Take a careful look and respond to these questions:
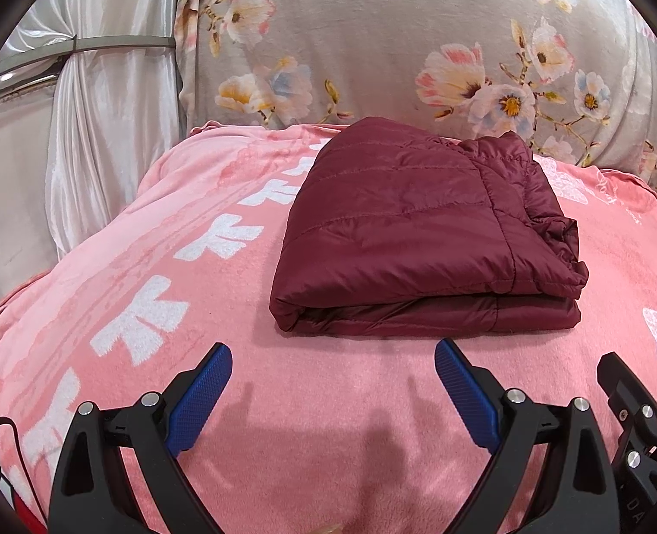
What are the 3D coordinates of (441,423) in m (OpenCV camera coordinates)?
(0.062, 0.087, 0.118)

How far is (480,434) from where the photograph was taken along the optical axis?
0.200 feet

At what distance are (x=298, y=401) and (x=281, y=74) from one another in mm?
729

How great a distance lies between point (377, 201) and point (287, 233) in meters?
0.07

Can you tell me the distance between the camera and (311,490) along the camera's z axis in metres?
0.10

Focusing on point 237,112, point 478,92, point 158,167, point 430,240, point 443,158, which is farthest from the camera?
point 237,112

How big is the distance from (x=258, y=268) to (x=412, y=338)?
15.7cm

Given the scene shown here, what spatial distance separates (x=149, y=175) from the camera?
1.718 feet

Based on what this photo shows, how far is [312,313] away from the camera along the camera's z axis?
0.17 meters

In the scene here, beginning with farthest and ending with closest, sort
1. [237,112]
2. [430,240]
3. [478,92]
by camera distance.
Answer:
[237,112] → [478,92] → [430,240]

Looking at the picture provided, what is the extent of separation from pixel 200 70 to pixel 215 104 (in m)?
0.13

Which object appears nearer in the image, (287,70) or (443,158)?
(443,158)

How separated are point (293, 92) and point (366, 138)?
0.50 metres

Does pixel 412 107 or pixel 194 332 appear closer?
pixel 194 332

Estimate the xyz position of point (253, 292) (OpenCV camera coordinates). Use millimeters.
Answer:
(-66, 22, 224)

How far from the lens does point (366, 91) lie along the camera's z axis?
0.55m

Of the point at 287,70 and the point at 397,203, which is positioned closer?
the point at 397,203

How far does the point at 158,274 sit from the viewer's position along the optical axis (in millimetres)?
255

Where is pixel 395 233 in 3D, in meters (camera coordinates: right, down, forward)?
(0.040, -0.020, 0.156)

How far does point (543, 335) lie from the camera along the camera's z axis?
147 mm

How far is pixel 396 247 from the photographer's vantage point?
14.9 centimetres

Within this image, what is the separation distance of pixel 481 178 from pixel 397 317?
0.14 meters

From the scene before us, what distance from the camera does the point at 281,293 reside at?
0.16 metres
